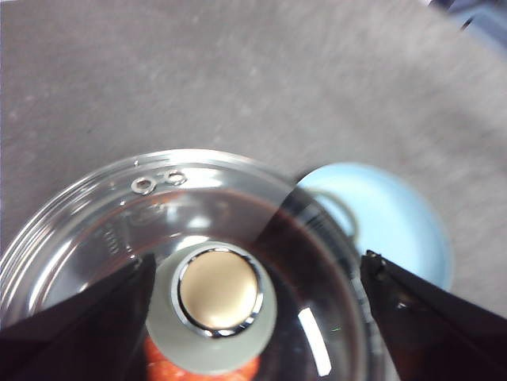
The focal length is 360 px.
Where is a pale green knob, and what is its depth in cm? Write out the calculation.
Location: (215, 305)
Edge pixels: (193, 259), (246, 321)
Size in the image = sqrt((246 - 193)**2 + (321 - 259)**2) = 82 px
Actual size ~ 4.0 cm
Depth = focal length * actual size / size in the image = 360 * 4.0 / 82 = 17.6 cm
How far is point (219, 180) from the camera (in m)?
0.29
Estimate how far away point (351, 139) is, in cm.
54.4
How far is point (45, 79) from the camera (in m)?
0.48
